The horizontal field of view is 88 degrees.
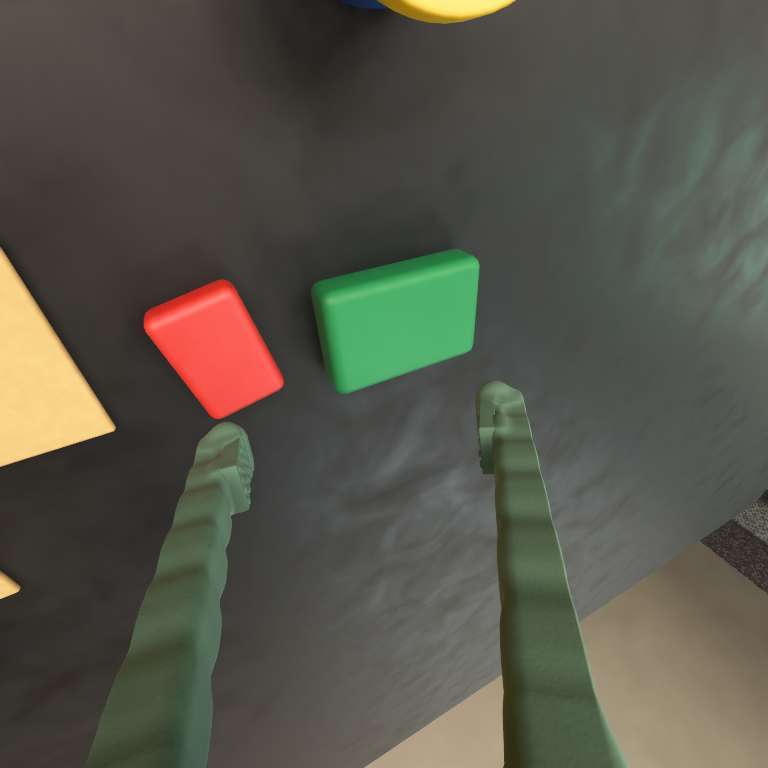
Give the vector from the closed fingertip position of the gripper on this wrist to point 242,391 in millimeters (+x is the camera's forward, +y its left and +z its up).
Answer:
(20, 60, 15)

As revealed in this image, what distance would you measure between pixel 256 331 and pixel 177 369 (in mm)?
38

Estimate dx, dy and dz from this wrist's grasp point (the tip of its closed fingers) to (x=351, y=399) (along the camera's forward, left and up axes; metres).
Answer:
(0.077, 0.012, 0.009)

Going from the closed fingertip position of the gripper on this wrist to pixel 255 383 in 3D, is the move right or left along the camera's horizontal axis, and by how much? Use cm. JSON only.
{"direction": "left", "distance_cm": 5.4}

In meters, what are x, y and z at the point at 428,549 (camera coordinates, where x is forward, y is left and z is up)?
(0.398, -0.045, -0.167)

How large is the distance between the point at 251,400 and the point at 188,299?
2.22 inches

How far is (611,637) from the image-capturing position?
2356 mm

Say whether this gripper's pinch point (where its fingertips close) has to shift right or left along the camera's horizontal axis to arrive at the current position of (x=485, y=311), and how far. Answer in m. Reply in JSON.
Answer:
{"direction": "right", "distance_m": 0.076}

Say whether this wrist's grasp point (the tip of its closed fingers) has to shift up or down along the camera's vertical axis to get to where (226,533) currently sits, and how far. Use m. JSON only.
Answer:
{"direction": "down", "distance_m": 0.025}

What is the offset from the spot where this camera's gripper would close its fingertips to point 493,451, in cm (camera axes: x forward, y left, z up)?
(-3.9, -4.6, -0.4)

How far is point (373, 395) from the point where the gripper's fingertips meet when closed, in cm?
8.5

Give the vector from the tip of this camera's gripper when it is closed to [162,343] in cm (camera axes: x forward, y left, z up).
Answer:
(-0.8, 8.3, 3.5)

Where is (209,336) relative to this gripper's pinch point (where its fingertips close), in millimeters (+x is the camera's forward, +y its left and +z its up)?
(-1, 67, 39)

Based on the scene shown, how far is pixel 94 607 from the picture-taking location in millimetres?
245

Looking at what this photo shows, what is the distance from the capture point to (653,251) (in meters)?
0.308

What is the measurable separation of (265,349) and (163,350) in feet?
0.140

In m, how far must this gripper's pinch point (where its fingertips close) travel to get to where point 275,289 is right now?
0.080

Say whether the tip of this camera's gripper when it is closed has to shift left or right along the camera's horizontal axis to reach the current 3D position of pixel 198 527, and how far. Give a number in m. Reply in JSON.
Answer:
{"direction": "left", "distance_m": 0.039}

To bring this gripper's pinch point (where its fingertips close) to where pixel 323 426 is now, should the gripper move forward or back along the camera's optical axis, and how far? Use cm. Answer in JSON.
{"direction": "forward", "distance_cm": 7.9}

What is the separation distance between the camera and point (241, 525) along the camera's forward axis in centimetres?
26.4
